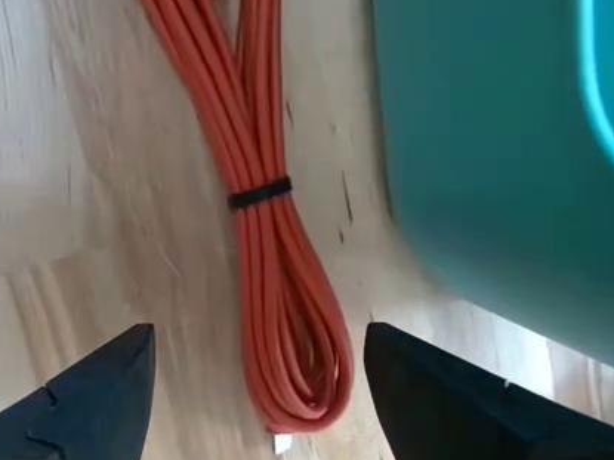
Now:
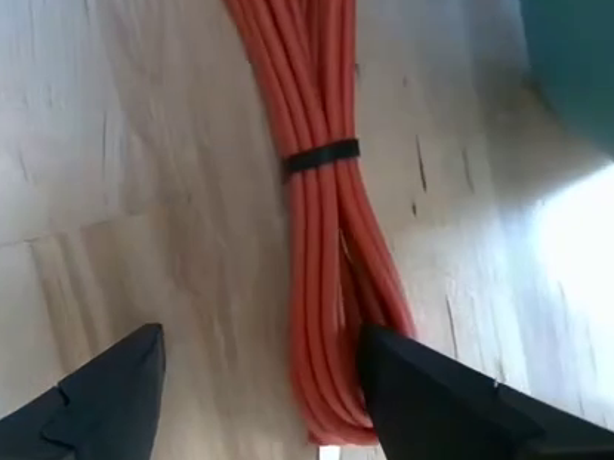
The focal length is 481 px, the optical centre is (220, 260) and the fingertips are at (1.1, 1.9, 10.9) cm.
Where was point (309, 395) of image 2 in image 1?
[260, 393]
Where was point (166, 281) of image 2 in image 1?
[125, 306]
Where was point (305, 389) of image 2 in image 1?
[256, 388]
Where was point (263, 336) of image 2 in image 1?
[211, 345]
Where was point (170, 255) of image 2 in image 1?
[129, 282]
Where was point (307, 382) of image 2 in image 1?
[257, 382]
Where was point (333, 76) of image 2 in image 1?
[265, 126]
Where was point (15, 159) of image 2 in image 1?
out of view
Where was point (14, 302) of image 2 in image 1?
out of view
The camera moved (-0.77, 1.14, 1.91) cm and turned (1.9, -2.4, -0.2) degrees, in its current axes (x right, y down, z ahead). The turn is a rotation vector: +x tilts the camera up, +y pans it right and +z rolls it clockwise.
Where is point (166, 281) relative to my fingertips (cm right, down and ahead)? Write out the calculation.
In image 1: (125, 306)
Lens distortion: small
With the camera's turn undone = (125, 306) rotated by (-1.9, 2.4, 0.2) degrees = (145, 321)
Shift in y = 321 − 281 = 40 px
Pixels from centre = 321 − 260 = 61 px
Depth = (focal length × move down − pixels from centre × move ahead) / shift = (481 × 1.14 − 61 × 1.91) / 40 = (548.34 − 116.51) / 40 = 431.83 / 40 = 10.8 cm
Right of the camera = (x − centre x) × depth / focal length = (166 − 220) × 10.8 / 481 = -1.2 cm
Down from the camera = (y − centre y) × depth / focal length = (281 − 260) × 10.8 / 481 = 0.5 cm
Offset = (right, down, depth) − fingertips = (-1.2, 0.5, 10.8) − (1.1, 1.9, 10.9) = (-2.3, -1.4, -0.1) cm
Would closing now pinch that exact spot? maybe
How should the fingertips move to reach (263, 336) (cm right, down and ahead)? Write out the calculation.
In image 1: (211, 345)
Lens distortion: small
With the camera's turn undone = (211, 345) rotated by (-1.9, 2.4, 0.2) degrees = (231, 362)
Shift in x = 231 − 263 = -32 px
Pixels from centre = 231 − 220 = 11 px
Depth = (focal length × move right − pixels from centre × move ahead) / shift = (481 × (-0.77) − 11 × 1.91) / (-32) = (-370.37 − 21.01) / (-32) = -391.38 / (-32) = 12.2 cm
Right of the camera = (x − centre x) × depth / focal length = (263 − 220) × 12.2 / 481 = 1.1 cm
Down from the camera = (y − centre y) × depth / focal length = (336 − 260) × 12.2 / 481 = 1.9 cm
Offset = (right, down, depth) − fingertips = (1.1, 1.9, 12.2) − (1.1, 1.9, 10.9) = (0.0, 0.0, 1.3) cm
Would closing now pinch that exact spot? maybe
